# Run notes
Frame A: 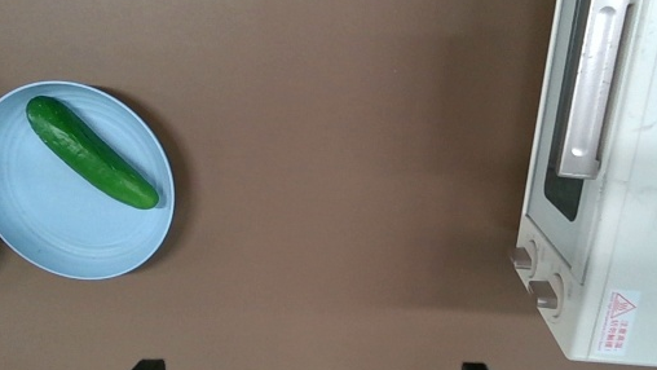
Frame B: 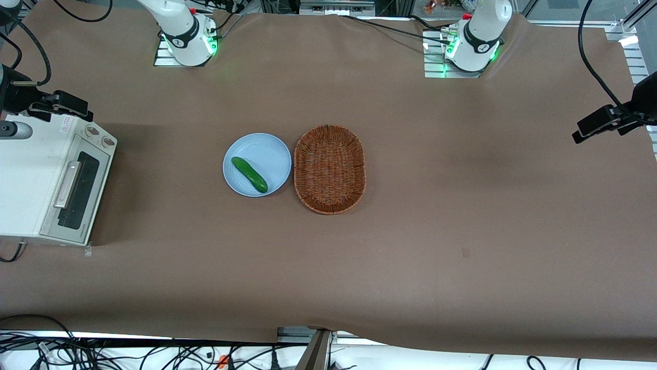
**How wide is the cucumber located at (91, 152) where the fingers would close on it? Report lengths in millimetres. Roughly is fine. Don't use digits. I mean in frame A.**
forty-four millimetres

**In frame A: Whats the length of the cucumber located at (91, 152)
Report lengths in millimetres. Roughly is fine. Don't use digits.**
one hundred fifty-nine millimetres

